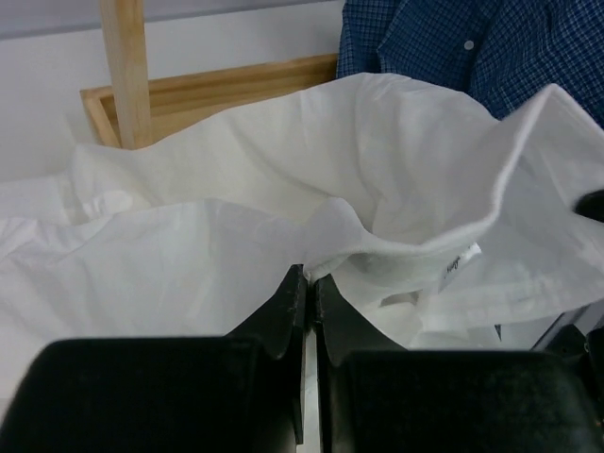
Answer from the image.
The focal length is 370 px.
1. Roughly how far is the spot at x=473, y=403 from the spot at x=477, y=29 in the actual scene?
57.9 centimetres
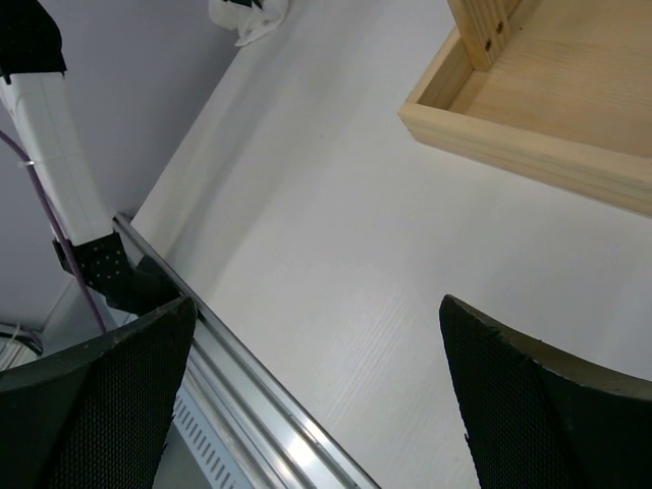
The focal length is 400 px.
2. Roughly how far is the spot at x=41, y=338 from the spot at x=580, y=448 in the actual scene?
94.6 centimetres
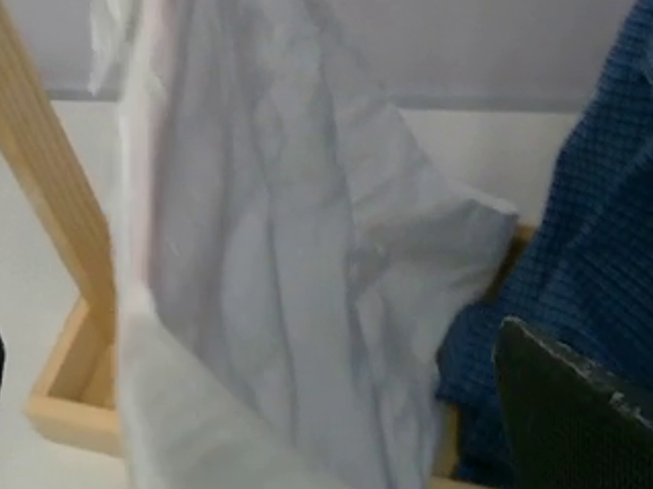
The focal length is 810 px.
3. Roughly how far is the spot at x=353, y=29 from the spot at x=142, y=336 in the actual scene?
64.1 centimetres
